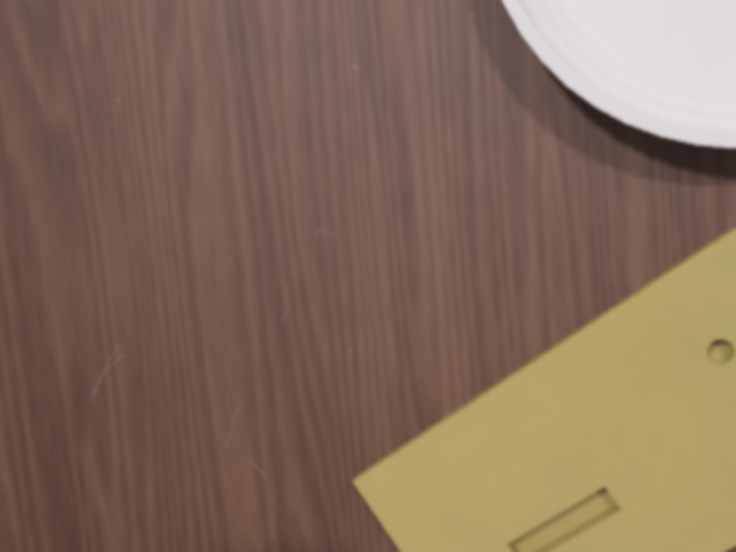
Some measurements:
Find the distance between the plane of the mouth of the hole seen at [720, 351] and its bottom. ~6 millimeters
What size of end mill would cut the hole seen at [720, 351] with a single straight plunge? ~9 millimeters
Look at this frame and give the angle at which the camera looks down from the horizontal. ~72°
